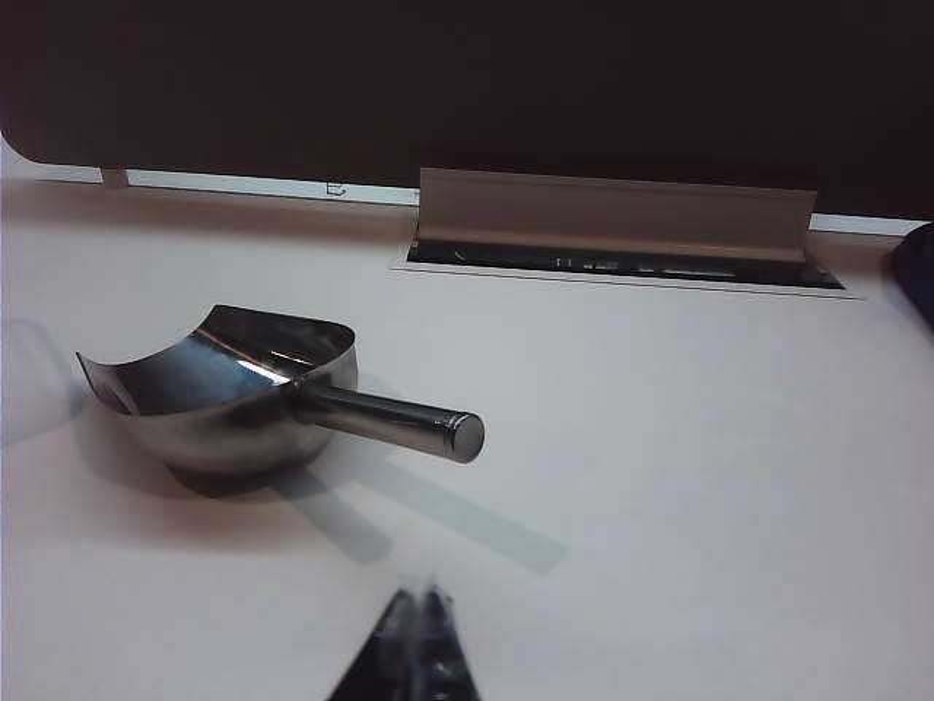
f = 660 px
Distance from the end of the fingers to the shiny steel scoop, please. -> 21.4 centimeters away.
